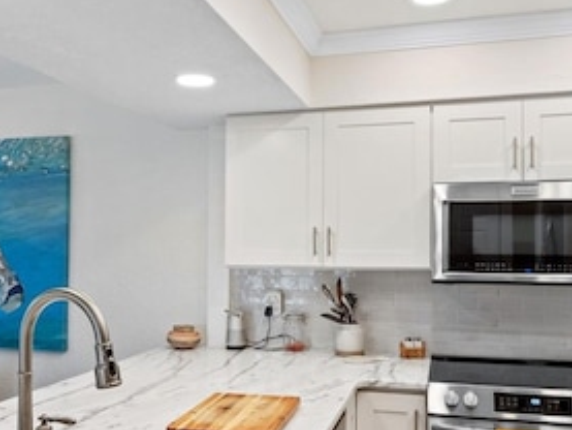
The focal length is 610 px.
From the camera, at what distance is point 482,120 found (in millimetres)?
2802

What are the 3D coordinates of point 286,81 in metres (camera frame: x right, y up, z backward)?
(0.00, 0.55, -2.58)

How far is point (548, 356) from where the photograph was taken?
2896 mm

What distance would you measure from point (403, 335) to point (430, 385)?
68cm

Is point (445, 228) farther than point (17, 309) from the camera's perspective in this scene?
No

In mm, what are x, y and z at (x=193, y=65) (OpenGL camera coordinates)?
(-351, 556, -2320)

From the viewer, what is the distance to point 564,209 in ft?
8.48

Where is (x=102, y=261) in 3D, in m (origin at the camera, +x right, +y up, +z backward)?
(-1.10, -0.28, -3.61)

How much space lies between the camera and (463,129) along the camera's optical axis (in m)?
2.82

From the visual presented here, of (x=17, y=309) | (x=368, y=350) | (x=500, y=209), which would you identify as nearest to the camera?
(x=500, y=209)

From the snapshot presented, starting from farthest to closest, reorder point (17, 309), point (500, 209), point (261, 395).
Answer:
point (17, 309), point (500, 209), point (261, 395)

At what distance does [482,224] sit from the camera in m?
2.66

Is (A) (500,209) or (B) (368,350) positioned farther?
(B) (368,350)

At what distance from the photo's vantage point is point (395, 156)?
290cm

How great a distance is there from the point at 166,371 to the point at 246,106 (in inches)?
50.7

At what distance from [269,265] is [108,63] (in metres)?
1.23

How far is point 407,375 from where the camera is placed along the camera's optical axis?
2.62 m

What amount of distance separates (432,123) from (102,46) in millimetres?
1506

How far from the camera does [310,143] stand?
9.89ft

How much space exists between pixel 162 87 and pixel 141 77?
0.16 metres

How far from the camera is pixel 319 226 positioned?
2.96 meters

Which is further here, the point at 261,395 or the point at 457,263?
the point at 457,263

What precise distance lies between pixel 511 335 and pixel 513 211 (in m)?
0.68
